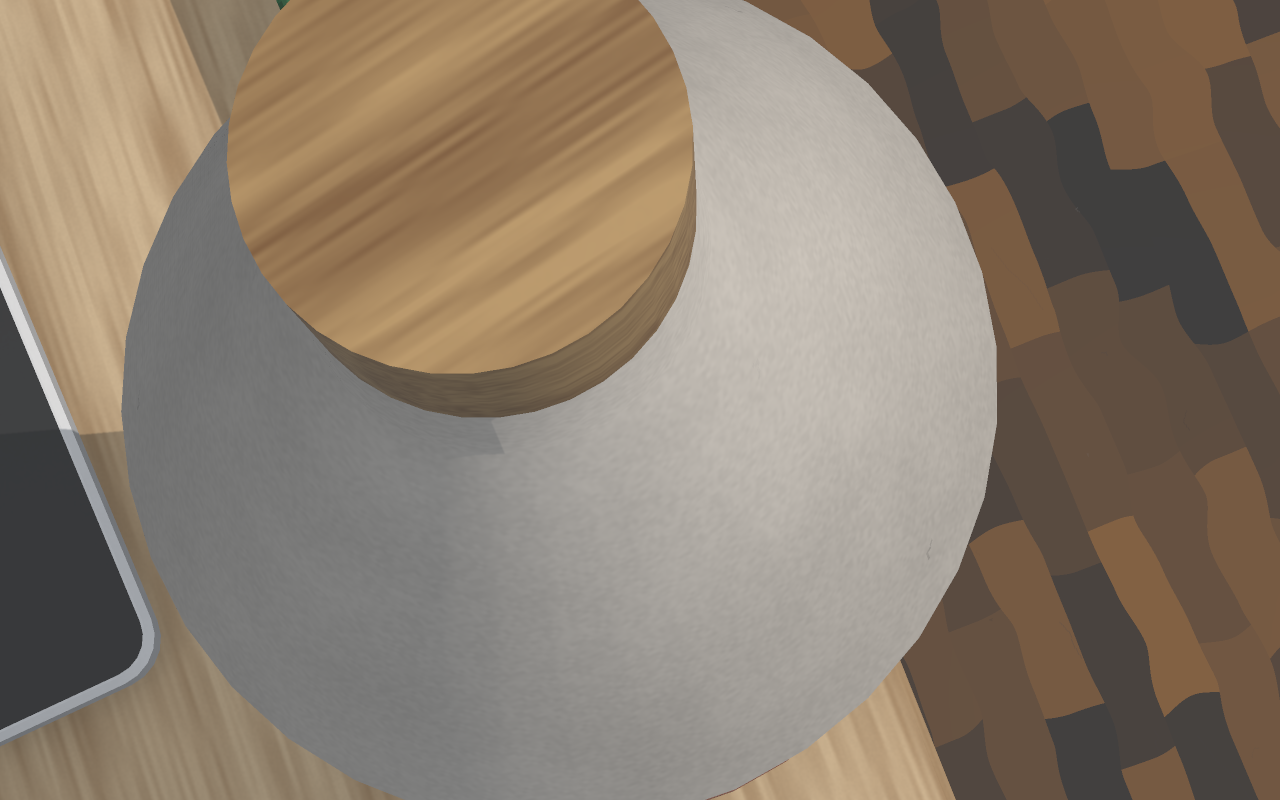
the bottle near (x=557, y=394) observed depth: 14.6 cm.
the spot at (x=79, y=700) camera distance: 43.6 cm.
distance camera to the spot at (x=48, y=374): 44.9 cm.
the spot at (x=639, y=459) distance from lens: 16.4 cm.
